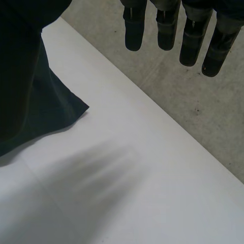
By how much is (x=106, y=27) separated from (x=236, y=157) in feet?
2.13

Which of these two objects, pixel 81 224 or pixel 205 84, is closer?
pixel 81 224

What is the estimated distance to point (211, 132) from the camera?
2.088 feet

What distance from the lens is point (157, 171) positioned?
37.5 cm

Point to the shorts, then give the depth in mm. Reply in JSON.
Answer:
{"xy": [55, 108], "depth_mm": 294}

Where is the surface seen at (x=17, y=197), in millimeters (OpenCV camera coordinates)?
(-103, 75, 198)

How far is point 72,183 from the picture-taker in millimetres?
247

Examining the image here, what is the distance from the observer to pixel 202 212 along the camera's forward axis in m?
0.36

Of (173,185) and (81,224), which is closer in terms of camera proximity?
(81,224)

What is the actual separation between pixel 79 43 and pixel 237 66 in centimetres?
53.2

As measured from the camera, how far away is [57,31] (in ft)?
2.27

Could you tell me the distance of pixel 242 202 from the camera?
498 mm

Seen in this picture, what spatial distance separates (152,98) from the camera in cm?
71.8

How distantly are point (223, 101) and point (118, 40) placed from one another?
0.43 meters

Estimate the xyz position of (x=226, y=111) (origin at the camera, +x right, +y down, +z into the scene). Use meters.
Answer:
(0.322, -0.033, 0.603)

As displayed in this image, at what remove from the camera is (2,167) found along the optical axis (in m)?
0.21

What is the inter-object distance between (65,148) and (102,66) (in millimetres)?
446

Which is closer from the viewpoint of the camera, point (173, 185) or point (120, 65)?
point (173, 185)
